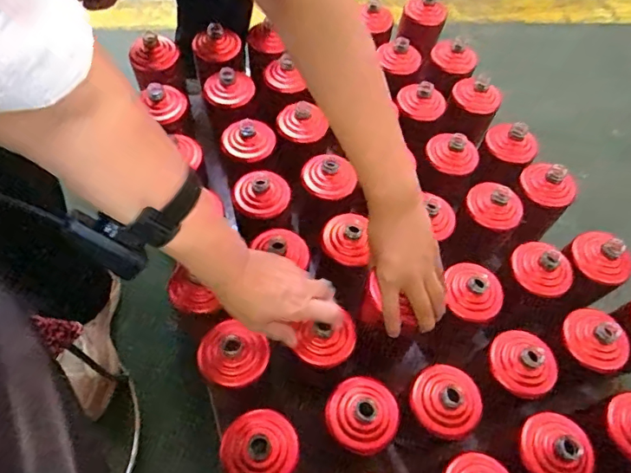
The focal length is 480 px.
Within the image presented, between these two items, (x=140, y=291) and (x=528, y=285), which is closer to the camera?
(x=528, y=285)

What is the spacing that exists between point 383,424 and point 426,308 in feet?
0.44

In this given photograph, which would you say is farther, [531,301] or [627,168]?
[627,168]

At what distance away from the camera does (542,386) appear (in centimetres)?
56.6

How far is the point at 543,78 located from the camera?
1.50m

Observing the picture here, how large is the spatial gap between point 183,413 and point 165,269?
0.26m

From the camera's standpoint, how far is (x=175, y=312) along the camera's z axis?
2.968 ft

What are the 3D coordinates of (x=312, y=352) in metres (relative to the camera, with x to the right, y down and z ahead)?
(-0.004, 0.137, 0.571)

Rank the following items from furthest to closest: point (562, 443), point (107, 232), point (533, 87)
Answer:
point (533, 87), point (562, 443), point (107, 232)

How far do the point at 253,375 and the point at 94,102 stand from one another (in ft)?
1.20

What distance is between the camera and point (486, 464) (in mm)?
516

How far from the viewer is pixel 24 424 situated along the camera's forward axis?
0.33 metres

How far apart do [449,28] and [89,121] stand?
128.4 centimetres

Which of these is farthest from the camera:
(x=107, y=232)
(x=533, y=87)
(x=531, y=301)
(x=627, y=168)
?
(x=533, y=87)

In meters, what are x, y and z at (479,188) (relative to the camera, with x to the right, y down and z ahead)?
(0.237, -0.069, 0.699)

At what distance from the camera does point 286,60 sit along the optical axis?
2.539ft

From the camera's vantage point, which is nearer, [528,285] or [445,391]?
[445,391]

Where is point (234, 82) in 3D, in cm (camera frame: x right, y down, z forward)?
(-12.6, -23.8, 74.9)

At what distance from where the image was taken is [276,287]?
1.564 ft

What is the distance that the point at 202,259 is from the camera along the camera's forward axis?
1.451ft

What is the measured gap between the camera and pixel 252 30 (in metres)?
0.90

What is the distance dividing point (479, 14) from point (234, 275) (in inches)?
49.70

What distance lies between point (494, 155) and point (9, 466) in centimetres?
72.8
